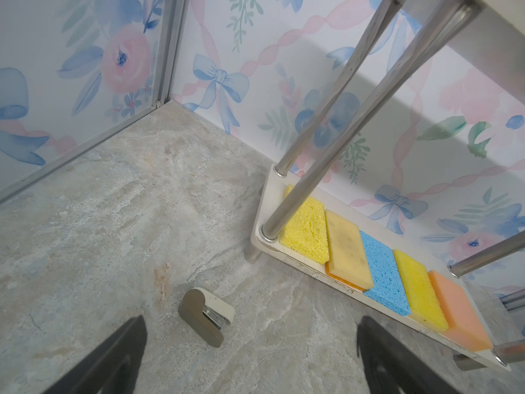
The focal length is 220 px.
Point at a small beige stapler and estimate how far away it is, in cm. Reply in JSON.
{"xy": [204, 311], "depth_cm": 25.8}
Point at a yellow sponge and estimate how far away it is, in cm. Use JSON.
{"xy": [427, 314], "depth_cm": 33.5}
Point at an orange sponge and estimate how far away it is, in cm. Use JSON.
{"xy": [467, 333], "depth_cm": 33.5}
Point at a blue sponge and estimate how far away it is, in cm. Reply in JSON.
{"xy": [386, 293], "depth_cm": 33.0}
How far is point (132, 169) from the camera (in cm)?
36.9
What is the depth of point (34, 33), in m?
0.258
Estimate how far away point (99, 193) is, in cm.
31.8
